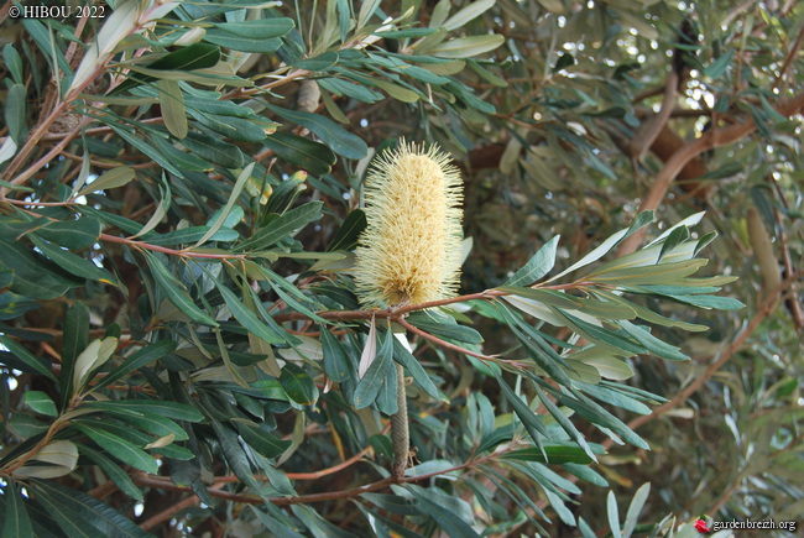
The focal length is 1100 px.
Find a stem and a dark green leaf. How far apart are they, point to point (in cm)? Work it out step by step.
Stem: pixel (400, 428), depth ≈ 79.6 cm
Dark green leaf: pixel (162, 408), depth ≈ 72.4 cm
Offset in the image plane ≈ 15.8 cm
Depth offset = 79.6 - 72.4 = 7.2 cm
Straight-line distance = √(offset in the image plane² + depth offset²) = √(15.8² + 7.2²) = 17.4 cm
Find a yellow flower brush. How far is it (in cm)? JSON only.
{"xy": [411, 229], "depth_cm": 76.6}
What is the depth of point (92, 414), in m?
0.731
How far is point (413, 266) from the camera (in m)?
0.762
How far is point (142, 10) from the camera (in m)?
0.678
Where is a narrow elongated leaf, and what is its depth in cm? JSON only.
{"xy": [327, 131], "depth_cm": 82.3}
